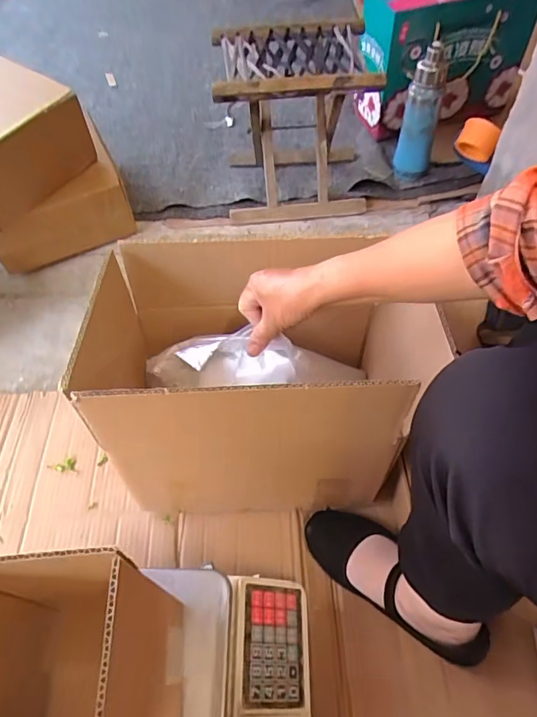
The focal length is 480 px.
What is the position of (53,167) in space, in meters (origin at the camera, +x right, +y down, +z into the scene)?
(-0.376, -0.334, 0.842)

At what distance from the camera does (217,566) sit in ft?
2.06

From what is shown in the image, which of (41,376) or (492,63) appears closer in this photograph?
(41,376)

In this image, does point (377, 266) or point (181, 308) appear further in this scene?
point (181, 308)

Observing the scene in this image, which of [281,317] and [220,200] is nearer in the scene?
[281,317]

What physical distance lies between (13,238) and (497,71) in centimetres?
103.3

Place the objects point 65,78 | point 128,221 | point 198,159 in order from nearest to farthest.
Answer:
point 128,221 → point 198,159 → point 65,78

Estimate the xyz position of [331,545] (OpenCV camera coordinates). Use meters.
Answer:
(0.080, 0.239, 0.618)

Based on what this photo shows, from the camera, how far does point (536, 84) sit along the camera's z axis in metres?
0.68

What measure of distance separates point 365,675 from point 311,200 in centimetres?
83.2

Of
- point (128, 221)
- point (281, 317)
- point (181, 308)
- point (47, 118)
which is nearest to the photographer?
point (281, 317)

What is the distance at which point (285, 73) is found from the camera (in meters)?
0.81

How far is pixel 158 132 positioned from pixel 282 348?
2.923 ft

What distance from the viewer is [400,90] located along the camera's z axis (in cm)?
100.0

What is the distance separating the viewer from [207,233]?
1.00 m

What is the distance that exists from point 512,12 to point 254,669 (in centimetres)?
117.3

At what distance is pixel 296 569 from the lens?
638mm

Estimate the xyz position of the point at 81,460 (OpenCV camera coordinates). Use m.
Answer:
(-0.274, 0.149, 0.706)

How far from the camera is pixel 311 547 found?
62.5 centimetres

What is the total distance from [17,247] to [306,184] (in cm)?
60.2

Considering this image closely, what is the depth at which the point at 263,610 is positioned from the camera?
544 mm

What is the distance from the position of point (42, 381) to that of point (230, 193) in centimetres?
54.9

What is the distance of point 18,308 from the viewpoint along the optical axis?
3.107 feet
